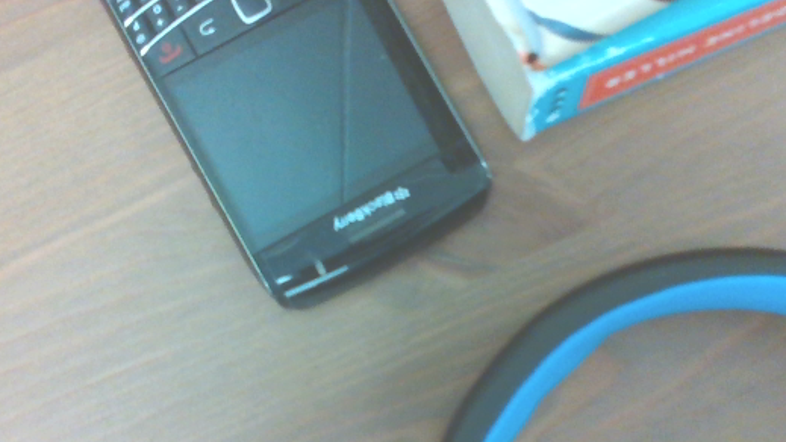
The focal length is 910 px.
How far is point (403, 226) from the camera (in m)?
0.20
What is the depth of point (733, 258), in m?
0.18
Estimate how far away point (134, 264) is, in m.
0.22
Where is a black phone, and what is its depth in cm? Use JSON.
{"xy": [300, 114], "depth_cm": 20.7}
